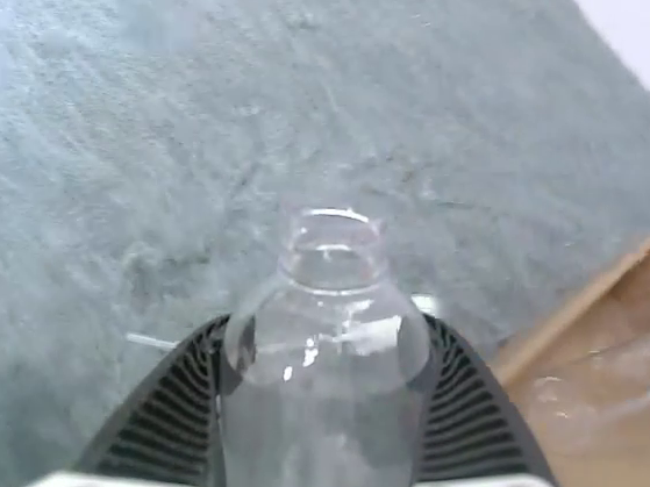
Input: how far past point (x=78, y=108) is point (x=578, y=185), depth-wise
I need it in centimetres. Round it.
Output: 5 centimetres
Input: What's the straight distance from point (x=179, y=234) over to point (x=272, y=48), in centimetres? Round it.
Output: 13 centimetres
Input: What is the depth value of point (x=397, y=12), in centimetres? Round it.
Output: 36 centimetres
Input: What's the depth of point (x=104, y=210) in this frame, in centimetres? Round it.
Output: 26 centimetres
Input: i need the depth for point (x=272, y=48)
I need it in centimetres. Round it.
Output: 32 centimetres
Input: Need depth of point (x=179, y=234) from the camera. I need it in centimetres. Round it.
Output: 26 centimetres
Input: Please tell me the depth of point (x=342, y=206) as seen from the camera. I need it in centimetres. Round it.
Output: 28 centimetres
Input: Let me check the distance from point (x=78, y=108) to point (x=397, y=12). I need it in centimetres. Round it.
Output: 21 centimetres
